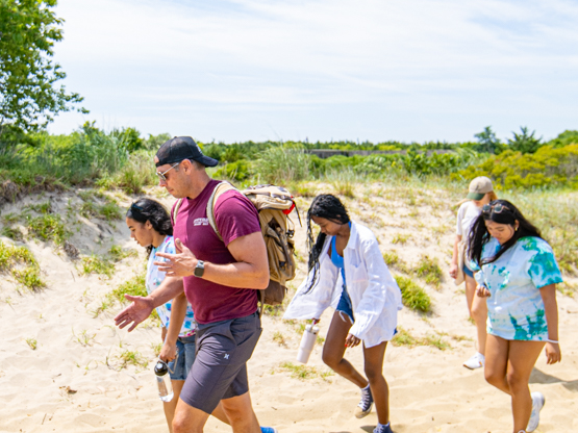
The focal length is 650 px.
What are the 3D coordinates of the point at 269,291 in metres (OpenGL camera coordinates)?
(-0.14, -0.45, -4.00)

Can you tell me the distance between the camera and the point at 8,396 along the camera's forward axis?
643cm

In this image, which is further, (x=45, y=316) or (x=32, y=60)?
(x=32, y=60)

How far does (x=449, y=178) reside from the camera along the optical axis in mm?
18222

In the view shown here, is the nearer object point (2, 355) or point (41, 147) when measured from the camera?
point (2, 355)

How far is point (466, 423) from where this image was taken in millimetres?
6568

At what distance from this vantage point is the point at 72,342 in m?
7.88

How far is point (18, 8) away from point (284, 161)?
23.0 feet

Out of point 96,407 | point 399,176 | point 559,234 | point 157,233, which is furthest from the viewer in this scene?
point 399,176

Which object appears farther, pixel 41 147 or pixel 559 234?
pixel 559 234

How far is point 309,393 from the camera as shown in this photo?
7185 millimetres

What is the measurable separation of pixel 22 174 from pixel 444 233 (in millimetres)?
8149

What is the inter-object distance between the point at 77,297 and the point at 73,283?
0.38 metres

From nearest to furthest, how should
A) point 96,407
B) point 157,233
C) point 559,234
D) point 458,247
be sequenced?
1. point 157,233
2. point 96,407
3. point 458,247
4. point 559,234

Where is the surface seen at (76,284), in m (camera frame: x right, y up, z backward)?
(-3.14, -1.01, -9.22)

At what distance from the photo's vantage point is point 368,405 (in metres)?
6.47

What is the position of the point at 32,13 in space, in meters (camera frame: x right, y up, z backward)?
(-4.72, 3.76, -11.23)

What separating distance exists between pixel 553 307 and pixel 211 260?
2.85 m

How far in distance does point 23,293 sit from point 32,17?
5436 millimetres

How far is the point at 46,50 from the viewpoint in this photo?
11.9 metres

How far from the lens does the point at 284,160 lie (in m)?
15.5

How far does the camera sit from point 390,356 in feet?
29.1

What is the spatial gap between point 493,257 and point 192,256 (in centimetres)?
289
